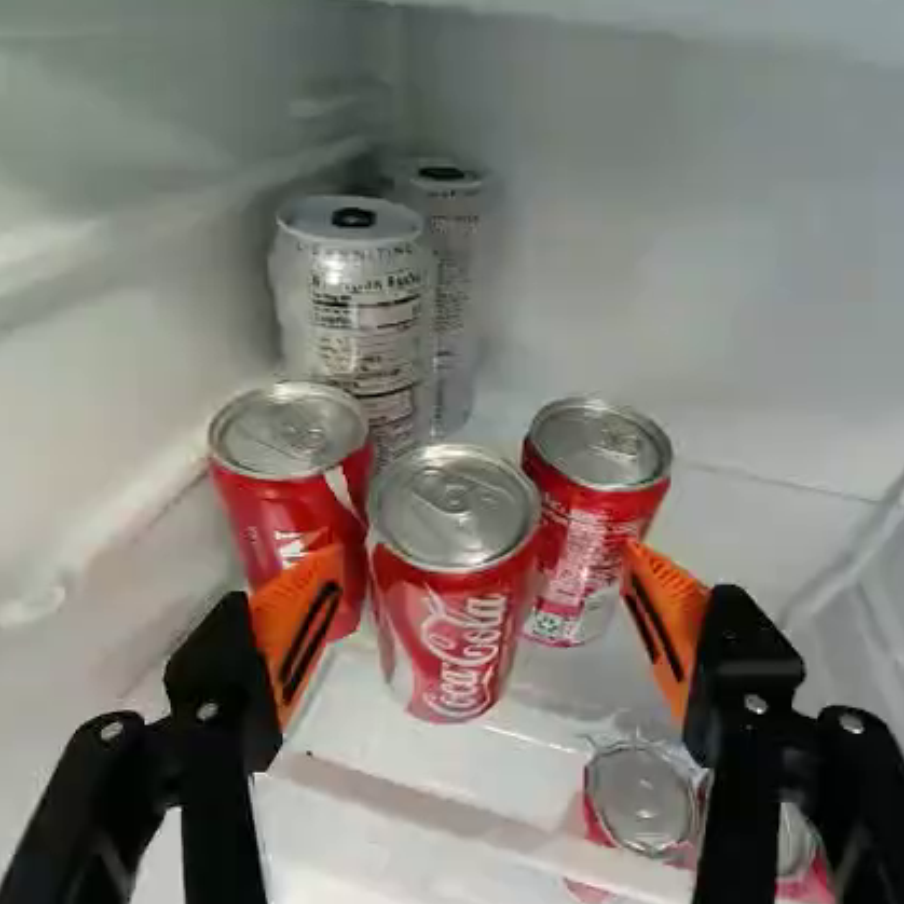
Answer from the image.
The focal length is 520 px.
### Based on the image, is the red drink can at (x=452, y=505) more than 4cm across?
Yes

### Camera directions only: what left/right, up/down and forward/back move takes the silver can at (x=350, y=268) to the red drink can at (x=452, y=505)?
Right: 4.0cm / down: 8.6cm / back: 3.3cm

